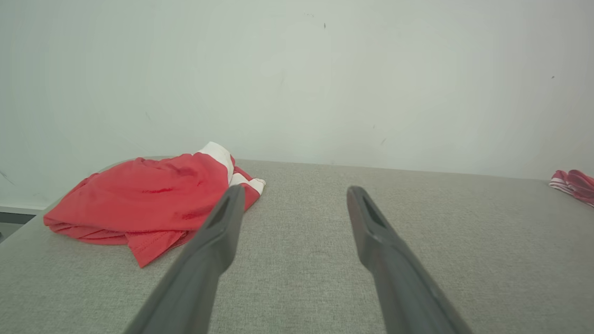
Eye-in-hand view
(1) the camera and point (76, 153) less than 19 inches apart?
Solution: No.
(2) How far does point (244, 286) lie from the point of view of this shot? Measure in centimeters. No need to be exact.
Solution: 22 centimeters.
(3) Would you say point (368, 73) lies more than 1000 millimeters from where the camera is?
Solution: No.
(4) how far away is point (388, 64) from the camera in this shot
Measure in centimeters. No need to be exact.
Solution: 59 centimeters.
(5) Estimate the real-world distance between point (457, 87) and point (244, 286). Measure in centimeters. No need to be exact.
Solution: 65 centimeters.
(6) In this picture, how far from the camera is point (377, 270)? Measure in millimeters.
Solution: 81 millimeters.
